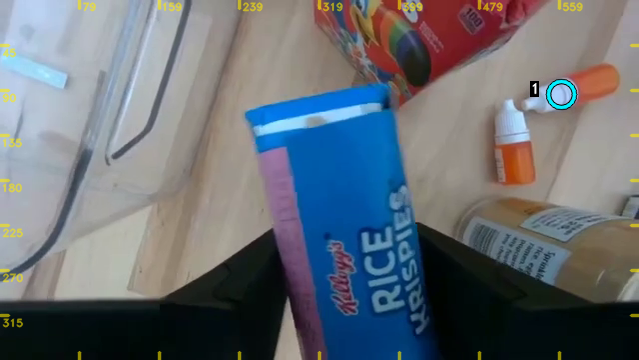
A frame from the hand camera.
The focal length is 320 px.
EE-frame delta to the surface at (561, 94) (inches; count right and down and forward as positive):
(5.0, -1.6, 3.7)
